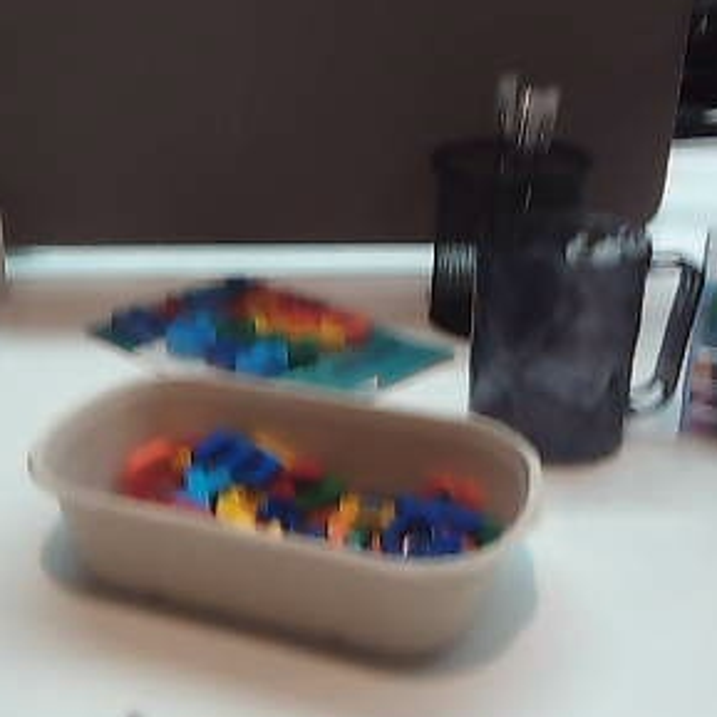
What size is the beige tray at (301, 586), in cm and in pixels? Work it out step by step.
Actual span ≈ 17.1 cm
Opposite edges: (32, 475), (511, 547)
Span in pixels = √((511 − 32)² + (547 − 475)²) = 484 px
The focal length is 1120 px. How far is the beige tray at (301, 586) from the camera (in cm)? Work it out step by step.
Distance = focal length × actual span / span in pixels = 1120 × 17.1 / 484 = 39.6 cm
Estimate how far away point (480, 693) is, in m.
0.375
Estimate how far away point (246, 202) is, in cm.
72.5
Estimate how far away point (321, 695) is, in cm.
37.4
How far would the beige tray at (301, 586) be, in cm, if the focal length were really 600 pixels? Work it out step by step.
Distance = focal length × actual span / span in pixels = 600 × 17.1 / 484 = 21.2 cm
